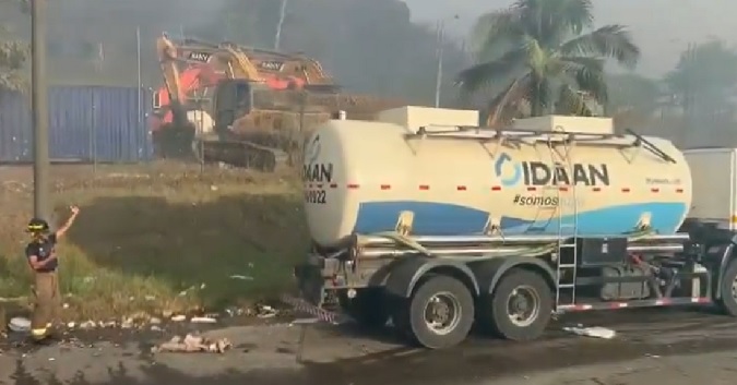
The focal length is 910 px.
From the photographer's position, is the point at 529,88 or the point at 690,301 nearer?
the point at 690,301

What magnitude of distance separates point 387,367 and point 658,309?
19.4ft

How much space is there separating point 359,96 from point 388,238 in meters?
27.3

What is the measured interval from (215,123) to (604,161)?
68.0ft

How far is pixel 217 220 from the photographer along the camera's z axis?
18.2 m

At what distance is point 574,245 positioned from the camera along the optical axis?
11750mm

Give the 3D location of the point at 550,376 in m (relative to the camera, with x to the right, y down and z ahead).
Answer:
(1.84, 1.86, 9.21)

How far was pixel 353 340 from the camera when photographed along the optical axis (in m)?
11.1

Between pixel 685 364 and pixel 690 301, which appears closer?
pixel 685 364

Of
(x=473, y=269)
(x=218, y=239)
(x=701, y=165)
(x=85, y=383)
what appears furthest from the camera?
(x=218, y=239)

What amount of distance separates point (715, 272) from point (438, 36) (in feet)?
167

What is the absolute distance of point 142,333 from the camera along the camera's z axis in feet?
37.3

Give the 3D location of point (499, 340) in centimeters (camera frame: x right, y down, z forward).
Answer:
(159, 180, 1108)

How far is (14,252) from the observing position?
14.8 metres

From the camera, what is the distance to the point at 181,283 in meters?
14.2

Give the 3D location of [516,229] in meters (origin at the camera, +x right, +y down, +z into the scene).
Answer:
(1.87, 0.47, 11.51)

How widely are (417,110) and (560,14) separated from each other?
1147 cm

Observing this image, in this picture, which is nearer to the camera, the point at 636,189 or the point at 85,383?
the point at 85,383

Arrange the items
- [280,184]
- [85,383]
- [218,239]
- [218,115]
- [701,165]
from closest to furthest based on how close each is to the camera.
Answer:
[85,383]
[701,165]
[218,239]
[280,184]
[218,115]

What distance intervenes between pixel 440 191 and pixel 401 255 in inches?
35.7

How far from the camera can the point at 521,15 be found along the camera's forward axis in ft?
72.3

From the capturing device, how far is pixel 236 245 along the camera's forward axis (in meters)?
17.1

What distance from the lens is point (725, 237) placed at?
12984 millimetres
